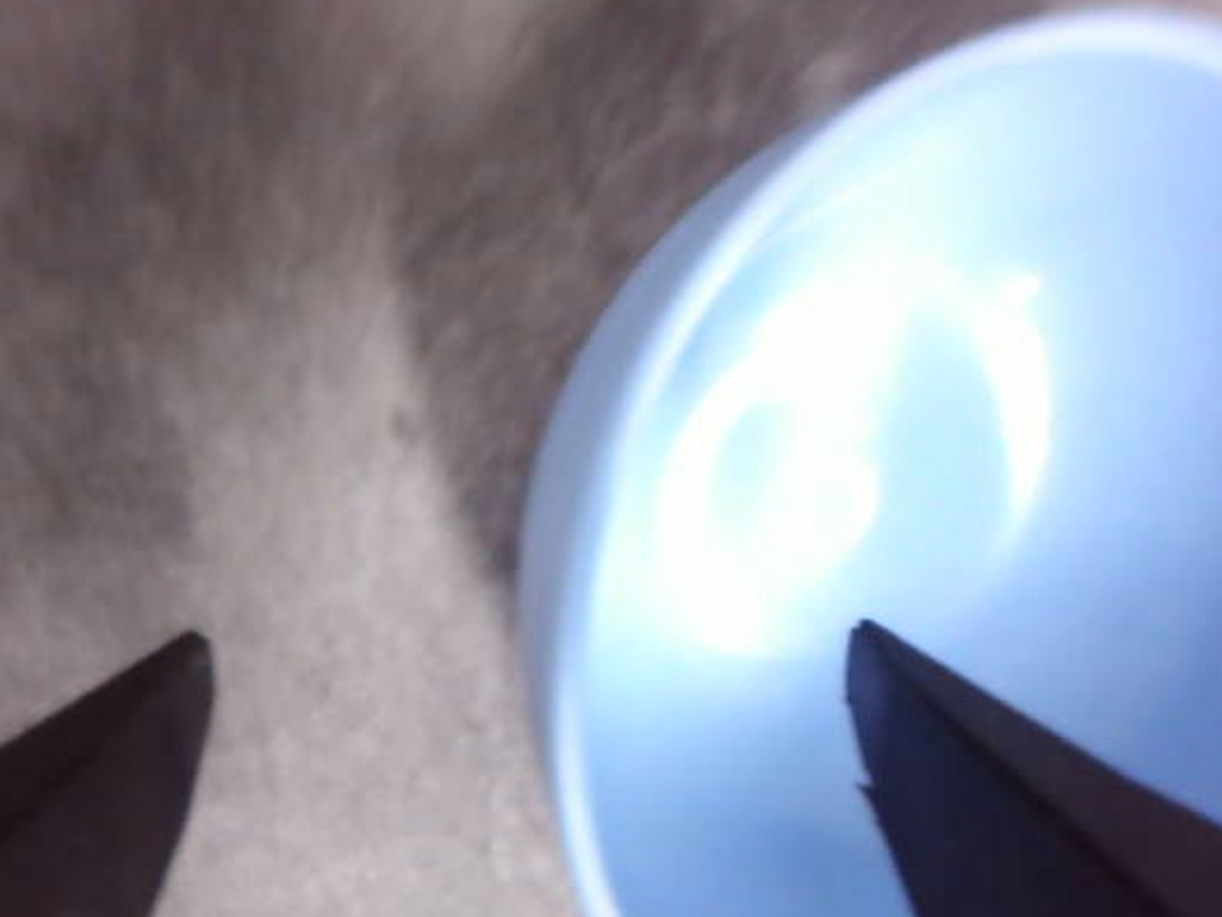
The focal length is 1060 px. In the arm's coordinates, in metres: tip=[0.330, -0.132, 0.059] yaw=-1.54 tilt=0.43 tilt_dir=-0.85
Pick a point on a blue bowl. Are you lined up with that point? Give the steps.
Blue bowl: pixel (926, 383)
Going straight down, the gripper lands at: (541, 656)
Offset right in the picture: about 0.075 m
Offset up in the picture: about 0.028 m
Picture right, in the arm's axes = (cos(yaw), sin(yaw)) = (cos(-1.54), sin(-1.54)) = (0.031, -1.000)
Picture up, in the arm's axes = (-sin(yaw), cos(yaw)) = (1.000, 0.031)
Move = offset right * picture right + offset up * picture up = 0.075 * (0.031, -1.000) + 0.028 * (1.000, 0.031) = (0.030, -0.074) m
New position = tip + move = (0.330, -0.132) + (0.030, -0.074) = (0.360, -0.206) m
Distance to move = sqrt(0.030^2 + (-0.074)^2) = 0.080 m
Lined up (within 0.02 m)? 0.080 >= 0.02, so no
